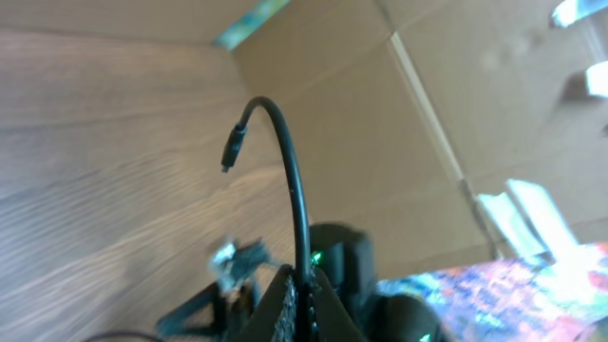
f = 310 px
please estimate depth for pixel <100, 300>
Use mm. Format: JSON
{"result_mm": 453}
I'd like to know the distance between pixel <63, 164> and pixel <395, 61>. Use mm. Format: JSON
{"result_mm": 687}
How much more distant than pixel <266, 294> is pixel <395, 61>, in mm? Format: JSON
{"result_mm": 652}
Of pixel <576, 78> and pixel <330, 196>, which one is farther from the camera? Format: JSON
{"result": "pixel <330, 196>"}
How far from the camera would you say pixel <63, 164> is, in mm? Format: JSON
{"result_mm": 475}
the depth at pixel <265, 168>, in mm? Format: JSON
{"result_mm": 861}
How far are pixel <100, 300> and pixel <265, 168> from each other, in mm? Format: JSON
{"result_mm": 494}
